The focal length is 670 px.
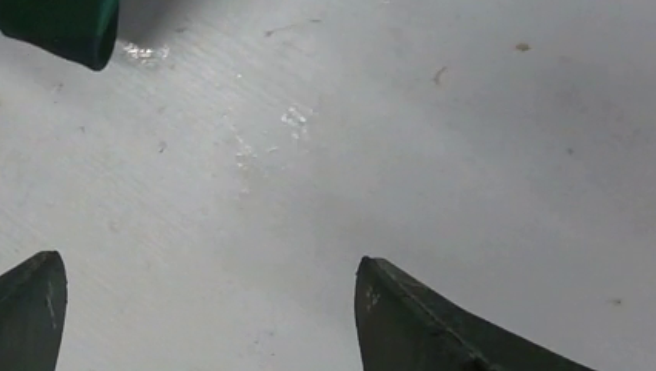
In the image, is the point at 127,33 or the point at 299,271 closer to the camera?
the point at 127,33

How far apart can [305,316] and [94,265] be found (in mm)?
102

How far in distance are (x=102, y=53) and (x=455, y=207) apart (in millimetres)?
146

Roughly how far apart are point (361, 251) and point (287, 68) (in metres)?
0.08

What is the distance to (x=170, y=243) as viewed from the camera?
29.5 centimetres

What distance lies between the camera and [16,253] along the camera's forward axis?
310mm

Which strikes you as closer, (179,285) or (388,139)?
(388,139)

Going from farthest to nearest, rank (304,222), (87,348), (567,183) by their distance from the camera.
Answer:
1. (87,348)
2. (304,222)
3. (567,183)

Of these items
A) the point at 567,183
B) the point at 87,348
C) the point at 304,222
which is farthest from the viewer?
the point at 87,348

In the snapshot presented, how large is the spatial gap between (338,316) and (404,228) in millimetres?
51

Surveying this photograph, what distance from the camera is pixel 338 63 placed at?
25.8cm

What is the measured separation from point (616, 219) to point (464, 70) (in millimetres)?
79

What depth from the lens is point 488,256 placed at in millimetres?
276

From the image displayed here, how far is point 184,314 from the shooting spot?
1.008 feet

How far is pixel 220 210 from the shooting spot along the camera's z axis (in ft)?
0.94

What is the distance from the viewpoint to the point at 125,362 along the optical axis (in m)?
0.32

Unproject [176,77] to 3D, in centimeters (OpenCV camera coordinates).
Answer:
(-6.2, -4.4, 26.9)

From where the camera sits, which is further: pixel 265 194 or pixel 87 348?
pixel 87 348

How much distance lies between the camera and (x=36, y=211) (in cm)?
30.0

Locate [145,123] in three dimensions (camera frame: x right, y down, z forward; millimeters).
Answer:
(-78, -26, 277)

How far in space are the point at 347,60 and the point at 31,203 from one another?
0.16 m

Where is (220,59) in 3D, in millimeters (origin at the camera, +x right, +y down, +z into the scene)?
(-43, -50, 264)

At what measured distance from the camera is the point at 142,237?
0.30 m
